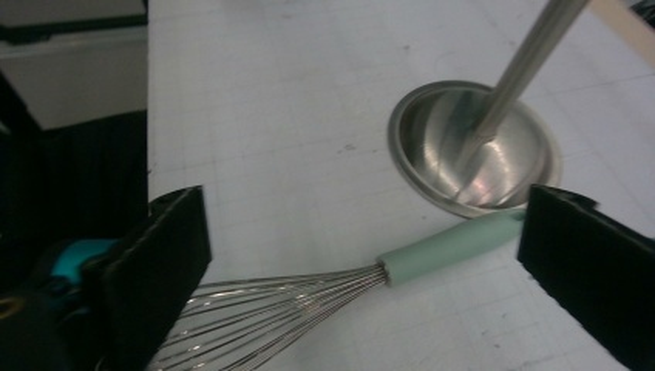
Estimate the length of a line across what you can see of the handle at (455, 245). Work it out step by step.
Actual size: about 2.3 cm
Endpoints: (449, 229), (461, 261)
Size in the image = sqrt((461 - 449)^2 + (261 - 229)^2) = 34 px
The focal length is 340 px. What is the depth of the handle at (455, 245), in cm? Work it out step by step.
Distance = focal length * actual size / size in the image = 340 * 2.3 / 34 = 23.0 cm
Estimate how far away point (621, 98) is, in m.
0.320
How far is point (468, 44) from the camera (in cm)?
35.1
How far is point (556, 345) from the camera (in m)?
0.210
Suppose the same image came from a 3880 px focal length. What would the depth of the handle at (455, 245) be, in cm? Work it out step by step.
Distance = focal length * actual size / size in the image = 3880 * 2.3 / 34 = 262.5 cm
